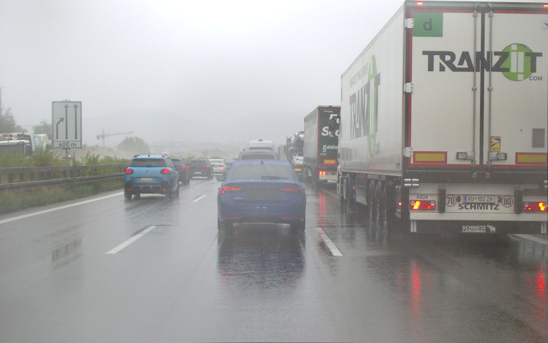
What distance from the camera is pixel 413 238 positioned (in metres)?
15.9

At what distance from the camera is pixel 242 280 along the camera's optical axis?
1844 centimetres

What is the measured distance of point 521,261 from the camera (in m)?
39.7

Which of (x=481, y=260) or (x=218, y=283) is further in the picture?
(x=481, y=260)

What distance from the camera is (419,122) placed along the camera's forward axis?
15876mm

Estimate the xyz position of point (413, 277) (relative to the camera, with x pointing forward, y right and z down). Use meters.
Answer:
(16.01, 2.31, 1.78)

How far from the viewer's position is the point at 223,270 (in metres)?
18.4

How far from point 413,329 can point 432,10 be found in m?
5.17

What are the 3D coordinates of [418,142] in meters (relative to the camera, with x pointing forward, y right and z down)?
(15.90, 2.38, -0.42)

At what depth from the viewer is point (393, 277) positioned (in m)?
15.9

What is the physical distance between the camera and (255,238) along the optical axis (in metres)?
18.4

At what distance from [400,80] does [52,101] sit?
92.3 ft

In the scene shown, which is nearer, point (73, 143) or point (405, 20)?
point (405, 20)

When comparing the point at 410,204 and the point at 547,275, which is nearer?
the point at 410,204

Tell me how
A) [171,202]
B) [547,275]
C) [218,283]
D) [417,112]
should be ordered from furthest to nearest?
[547,275] → [171,202] → [218,283] → [417,112]

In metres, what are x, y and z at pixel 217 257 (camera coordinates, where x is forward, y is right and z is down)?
(18.39, -1.03, 1.68)

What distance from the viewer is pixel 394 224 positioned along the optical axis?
1585 cm

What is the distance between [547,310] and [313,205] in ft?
77.5

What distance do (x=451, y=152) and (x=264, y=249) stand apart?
4.34 meters

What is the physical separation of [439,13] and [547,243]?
25782 mm

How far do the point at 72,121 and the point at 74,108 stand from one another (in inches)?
21.9

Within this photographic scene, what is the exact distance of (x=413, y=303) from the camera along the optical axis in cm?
1590

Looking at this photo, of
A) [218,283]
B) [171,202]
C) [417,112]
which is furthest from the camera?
[171,202]
